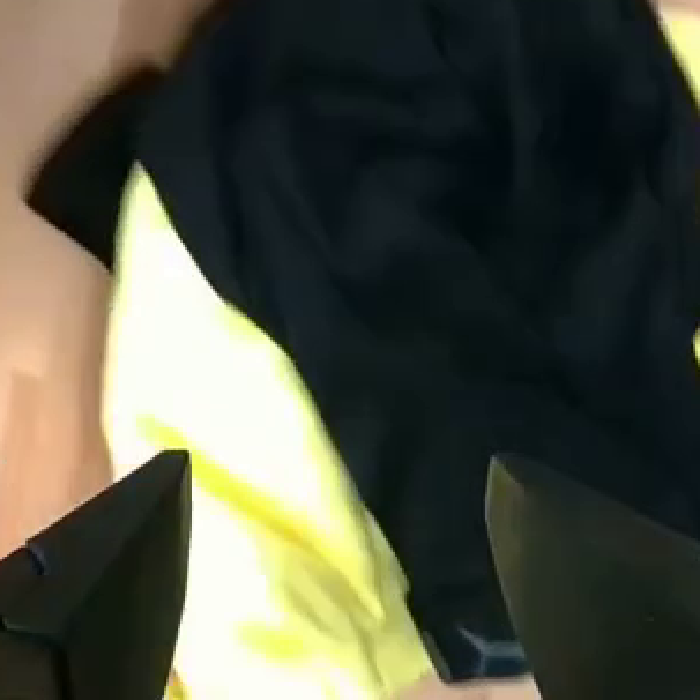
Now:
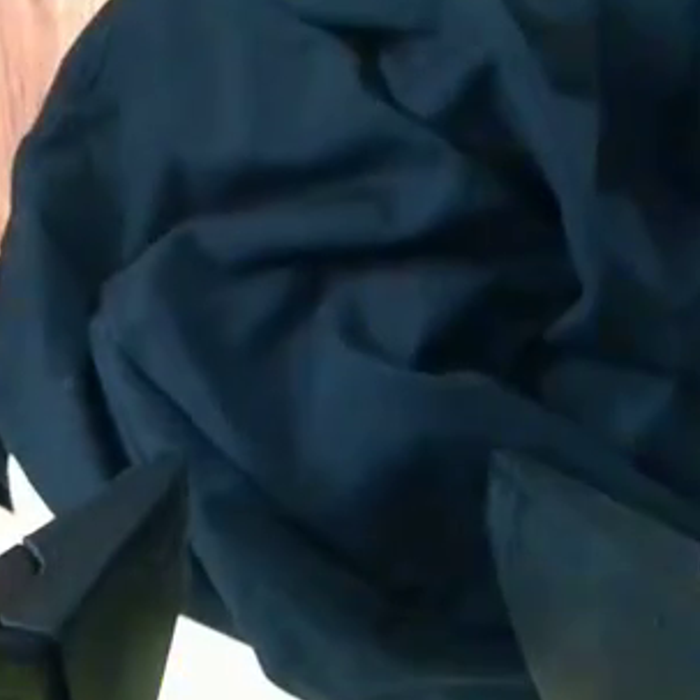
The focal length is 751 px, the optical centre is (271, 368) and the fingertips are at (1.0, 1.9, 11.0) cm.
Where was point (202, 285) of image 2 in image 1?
[310, 134]
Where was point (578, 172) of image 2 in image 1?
[529, 135]
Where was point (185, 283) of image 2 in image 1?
[300, 128]
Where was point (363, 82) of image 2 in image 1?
[434, 42]
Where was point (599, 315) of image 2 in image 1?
[519, 216]
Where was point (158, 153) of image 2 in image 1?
[294, 40]
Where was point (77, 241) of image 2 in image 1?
[232, 80]
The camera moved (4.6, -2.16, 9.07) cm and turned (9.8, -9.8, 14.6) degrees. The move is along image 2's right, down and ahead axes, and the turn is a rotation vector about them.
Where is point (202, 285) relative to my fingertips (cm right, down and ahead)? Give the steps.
Same point in image 1: (310, 134)
Lens distortion: small
With the camera's turn undone = (310, 134) rotated by (-9.8, 9.8, -14.6) degrees = (392, 247)
Parallax in x = 392 - 202 = 190 px
Pixels from centre = 392 - 271 = 121 px
Depth = (focal length * move right - pixels from centre * move ahead) / parallax = (751 * 4.6 - 121 * 9.07) / 190 = (3454.6 - 1097.47) / 190 = 2357.13 / 190 = 12.4 cm
Right of the camera = (x - centre x) * depth / focal length = (202 - 271) * 12.4 / 751 = -1.1 cm
Down from the camera = (y - centre y) * depth / focal length = (285 - 368) * 12.4 / 751 = -1.4 cm
Offset = (right, down, depth) - fingertips = (-1.1, -1.4, 12.4) - (1.0, 1.9, 11.0) = (-2.1, -3.3, 1.4) cm
Is that point where the fingertips would close? no
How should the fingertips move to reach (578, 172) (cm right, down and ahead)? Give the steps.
Same point in image 1: (529, 135)
Lens distortion: small
With the camera's turn undone = (529, 135) rotated by (-9.8, 9.8, -14.6) degrees = (611, 184)
Parallax in x = 611 - 578 = 33 px
Pixels from centre = 611 - 271 = 340 px
Depth = (focal length * move right - pixels from centre * move ahead) / parallax = (751 * 4.6 - 340 * 9.07) / 33 = (3454.6 - 3083.8) / 33 = 370.8 / 33 = 11.2 cm
Right of the camera = (x - centre x) * depth / focal length = (578 - 271) * 11.2 / 751 = 4.6 cm
Down from the camera = (y - centre y) * depth / focal length = (172 - 368) * 11.2 / 751 = -2.9 cm
Offset = (right, down, depth) - fingertips = (4.6, -2.9, 11.2) - (1.0, 1.9, 11.0) = (3.6, -4.8, 0.2) cm
Is that point where the fingertips would close? no
